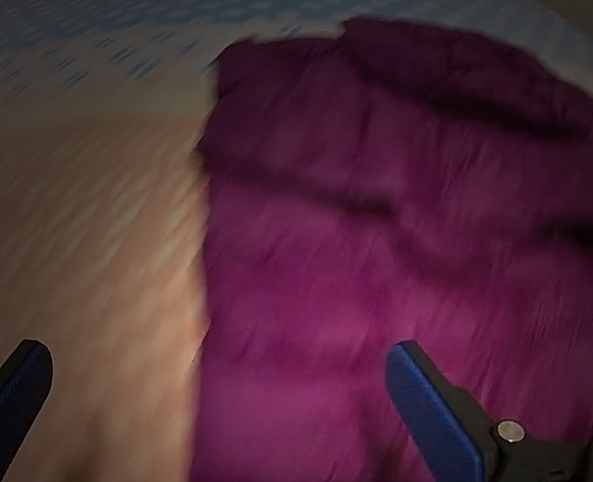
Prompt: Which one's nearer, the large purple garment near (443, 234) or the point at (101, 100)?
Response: The large purple garment near (443, 234).

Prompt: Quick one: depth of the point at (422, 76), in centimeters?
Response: 29.5 centimetres.

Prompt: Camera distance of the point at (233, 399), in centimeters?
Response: 13.7 centimetres.

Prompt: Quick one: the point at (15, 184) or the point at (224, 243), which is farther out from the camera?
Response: The point at (15, 184).

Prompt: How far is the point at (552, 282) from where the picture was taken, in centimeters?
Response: 16.6 centimetres.

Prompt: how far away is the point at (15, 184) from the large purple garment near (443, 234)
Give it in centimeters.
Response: 26.2 centimetres.

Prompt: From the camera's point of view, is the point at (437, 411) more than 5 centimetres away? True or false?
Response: True.

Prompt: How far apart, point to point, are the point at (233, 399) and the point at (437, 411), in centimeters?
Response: 8.0 centimetres.

